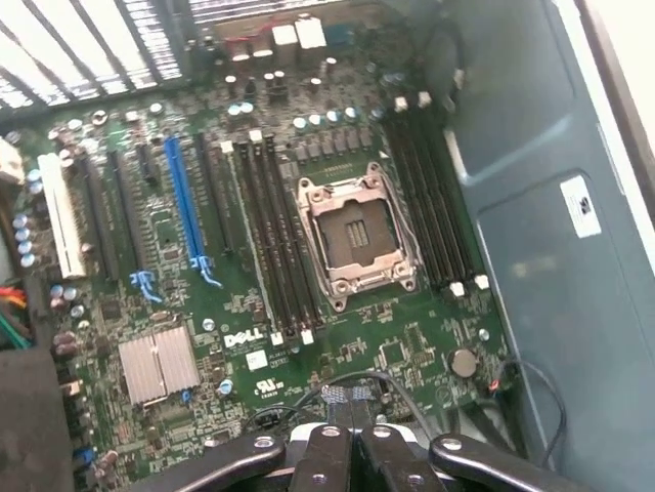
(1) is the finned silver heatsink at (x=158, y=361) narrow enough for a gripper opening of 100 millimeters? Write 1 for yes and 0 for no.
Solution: 1
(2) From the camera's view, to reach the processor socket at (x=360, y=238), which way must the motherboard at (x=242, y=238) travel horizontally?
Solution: right
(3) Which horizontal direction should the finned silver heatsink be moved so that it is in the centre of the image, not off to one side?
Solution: right
